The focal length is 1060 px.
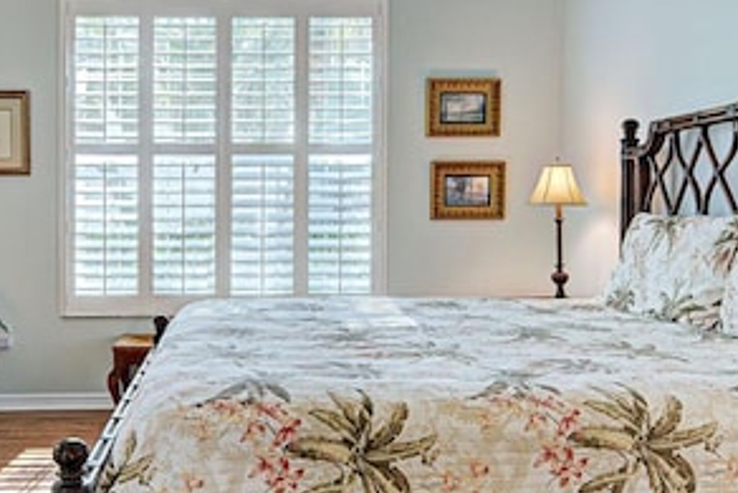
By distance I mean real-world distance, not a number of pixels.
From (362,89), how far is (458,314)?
255 centimetres

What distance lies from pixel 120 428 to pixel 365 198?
3840 mm

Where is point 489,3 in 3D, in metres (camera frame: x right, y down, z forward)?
(0.66, -1.32, 5.84)

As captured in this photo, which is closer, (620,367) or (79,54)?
(620,367)

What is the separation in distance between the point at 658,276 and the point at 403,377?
1666 mm

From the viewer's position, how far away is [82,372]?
5.77 metres

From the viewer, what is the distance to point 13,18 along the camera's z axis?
572 centimetres

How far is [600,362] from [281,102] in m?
3.71

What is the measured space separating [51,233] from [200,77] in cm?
117

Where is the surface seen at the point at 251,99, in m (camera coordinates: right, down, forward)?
(-0.63, -0.79, 5.78)

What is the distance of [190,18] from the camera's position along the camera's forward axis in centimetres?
574

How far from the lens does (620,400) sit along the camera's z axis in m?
2.00

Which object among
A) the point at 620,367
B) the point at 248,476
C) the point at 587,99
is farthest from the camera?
the point at 587,99

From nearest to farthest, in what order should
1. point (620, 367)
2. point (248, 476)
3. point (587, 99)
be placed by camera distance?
1. point (248, 476)
2. point (620, 367)
3. point (587, 99)

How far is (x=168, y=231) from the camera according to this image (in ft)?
18.9

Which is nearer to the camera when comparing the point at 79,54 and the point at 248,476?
the point at 248,476

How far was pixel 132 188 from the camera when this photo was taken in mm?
5756

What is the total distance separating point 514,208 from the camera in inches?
231

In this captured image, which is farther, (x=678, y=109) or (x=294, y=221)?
(x=294, y=221)

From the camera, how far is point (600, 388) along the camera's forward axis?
204 cm

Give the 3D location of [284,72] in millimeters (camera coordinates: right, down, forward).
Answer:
(-455, -935, 5781)

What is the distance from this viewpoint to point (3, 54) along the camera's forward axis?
572 cm

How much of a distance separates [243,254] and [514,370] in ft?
12.1
